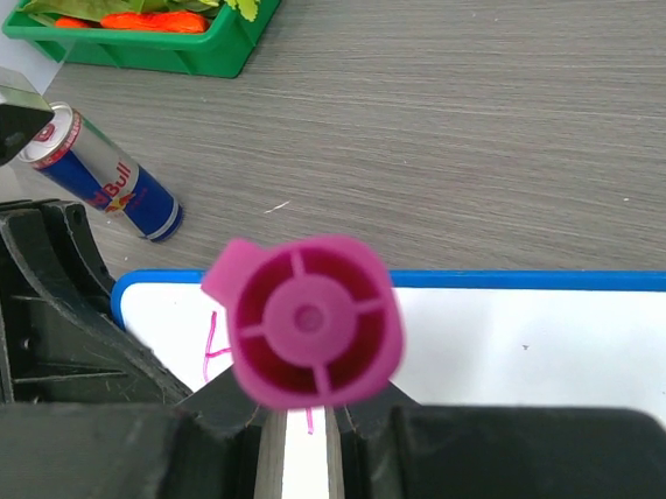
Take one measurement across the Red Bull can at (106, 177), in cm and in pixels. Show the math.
True size ~ 5.0 cm
Opposite edges: (88, 205), (124, 152)
Size in pixels = sqrt((124 - 88)**2 + (205 - 152)**2) = 64 px
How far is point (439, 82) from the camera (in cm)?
37.9
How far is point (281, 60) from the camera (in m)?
0.457
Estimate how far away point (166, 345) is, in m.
0.219
